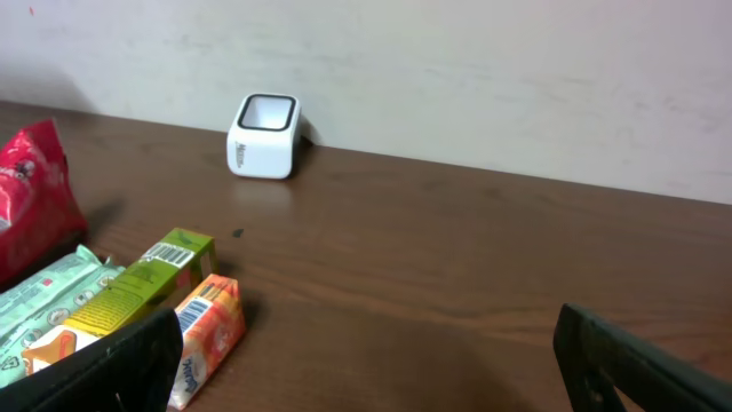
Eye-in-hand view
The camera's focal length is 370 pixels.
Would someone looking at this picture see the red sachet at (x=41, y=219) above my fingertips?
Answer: Yes.
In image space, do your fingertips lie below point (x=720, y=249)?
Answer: Yes.
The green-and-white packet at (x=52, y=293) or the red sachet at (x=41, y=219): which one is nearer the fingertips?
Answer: The green-and-white packet.
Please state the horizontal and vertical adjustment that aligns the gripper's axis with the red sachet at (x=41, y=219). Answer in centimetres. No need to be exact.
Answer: Left by 28 cm, down by 7 cm.
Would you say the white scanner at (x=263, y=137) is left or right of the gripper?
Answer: Left.
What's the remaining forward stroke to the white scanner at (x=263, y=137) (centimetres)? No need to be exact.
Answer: About 40 cm.
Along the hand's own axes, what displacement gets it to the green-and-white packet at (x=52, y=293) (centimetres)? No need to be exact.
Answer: Left by 23 cm, down by 10 cm, forward by 14 cm.
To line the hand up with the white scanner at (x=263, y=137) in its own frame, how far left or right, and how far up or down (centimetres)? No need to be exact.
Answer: Left by 13 cm, down by 5 cm.
